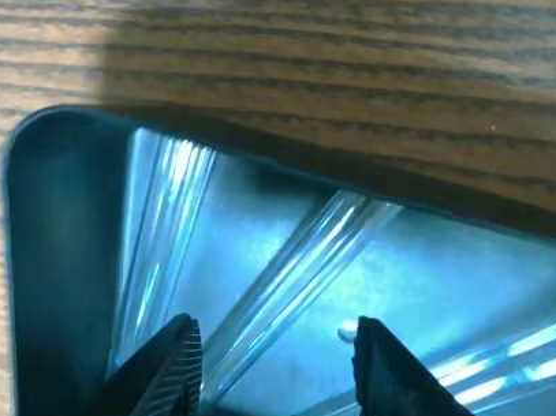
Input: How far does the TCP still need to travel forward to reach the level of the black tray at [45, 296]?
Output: 27 mm
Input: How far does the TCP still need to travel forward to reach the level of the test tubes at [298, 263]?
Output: 47 mm
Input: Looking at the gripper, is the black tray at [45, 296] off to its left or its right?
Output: left
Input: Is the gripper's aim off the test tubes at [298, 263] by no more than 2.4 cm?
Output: yep
